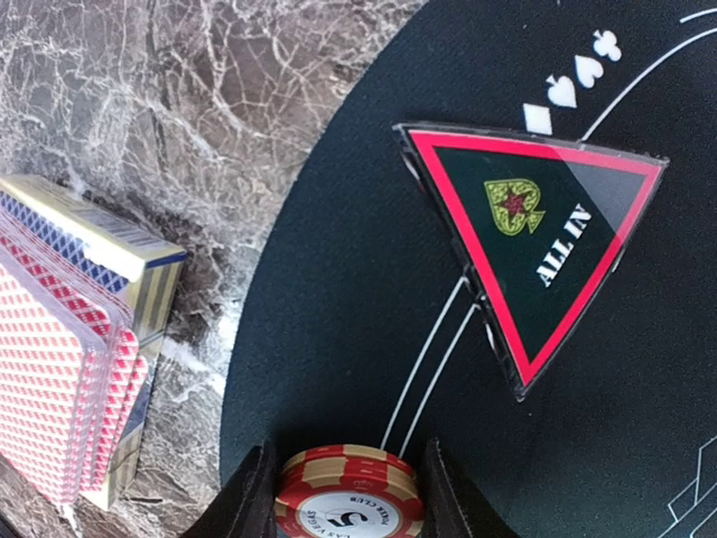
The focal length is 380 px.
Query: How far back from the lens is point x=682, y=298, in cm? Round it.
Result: 8
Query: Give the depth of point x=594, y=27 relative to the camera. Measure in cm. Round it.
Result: 7
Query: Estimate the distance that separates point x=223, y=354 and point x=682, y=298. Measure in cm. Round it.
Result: 13
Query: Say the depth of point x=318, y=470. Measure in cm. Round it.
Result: 8
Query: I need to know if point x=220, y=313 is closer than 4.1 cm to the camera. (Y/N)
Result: N
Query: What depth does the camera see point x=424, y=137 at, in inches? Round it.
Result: 3
